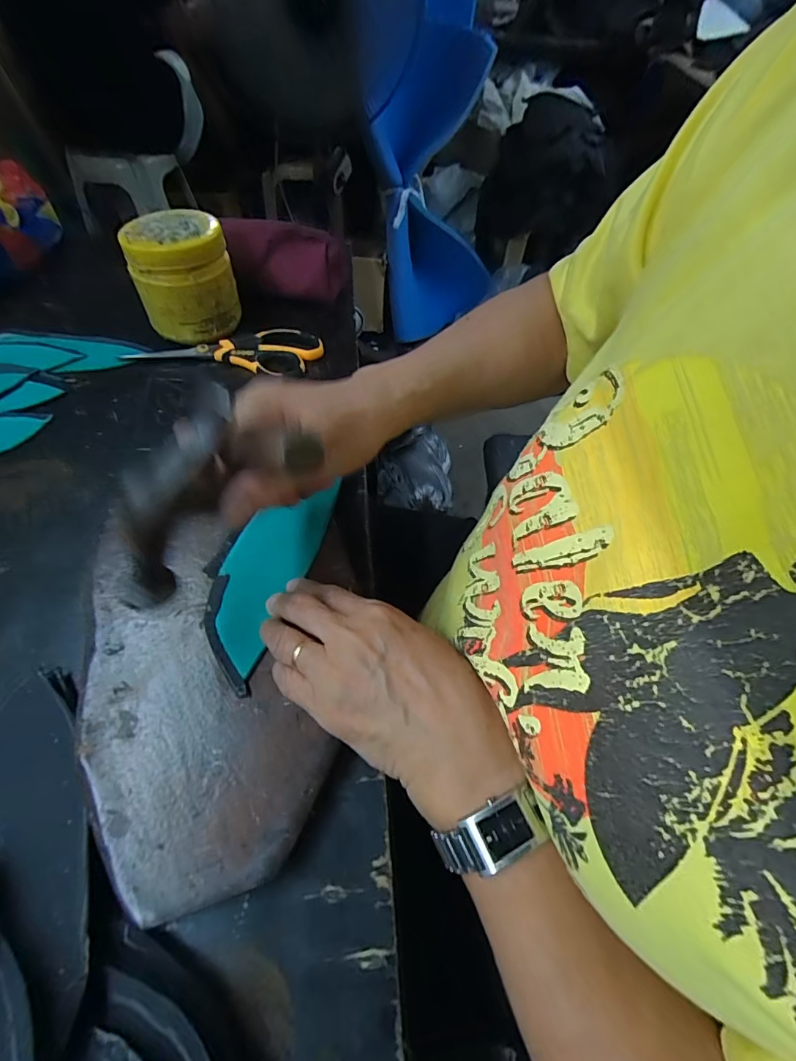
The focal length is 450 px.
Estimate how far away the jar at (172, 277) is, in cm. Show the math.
Edge pixels: (163, 210), (206, 344)
Physical size across the line of sight ≈ 14.9 cm
Size in pixels = √((206 - 163)² + (344 - 210)²) = 141 px
Depth = focal length · physical size / size in pixels = 450 · 14.9 / 141 = 47.6 cm
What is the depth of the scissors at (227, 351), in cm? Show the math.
Edge pixels: (125, 354), (320, 360)
Physical size across the line of sight ≈ 21.2 cm
Size in pixels = √((320 - 125)² + (360 - 354)²) = 195 px
Depth = focal length · physical size / size in pixels = 450 · 21.2 / 195 = 48.9 cm
